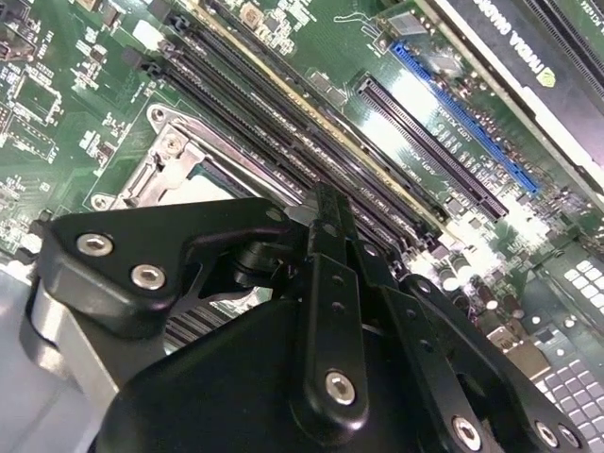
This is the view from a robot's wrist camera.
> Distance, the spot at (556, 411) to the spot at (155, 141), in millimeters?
My estimate is 170 mm.
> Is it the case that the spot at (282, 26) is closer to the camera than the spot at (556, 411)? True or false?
False
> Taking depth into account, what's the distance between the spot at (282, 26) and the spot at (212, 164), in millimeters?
Roughly 65 mm.
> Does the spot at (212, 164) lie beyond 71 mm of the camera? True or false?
True
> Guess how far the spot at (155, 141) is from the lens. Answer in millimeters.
The camera is 167 mm from the spot at (155, 141).
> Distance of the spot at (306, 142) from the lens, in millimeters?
Around 166 mm.
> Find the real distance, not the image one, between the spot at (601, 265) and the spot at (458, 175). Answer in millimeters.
That's roughly 78 mm.
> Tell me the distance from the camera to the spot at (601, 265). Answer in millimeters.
I'd estimate 167 mm.
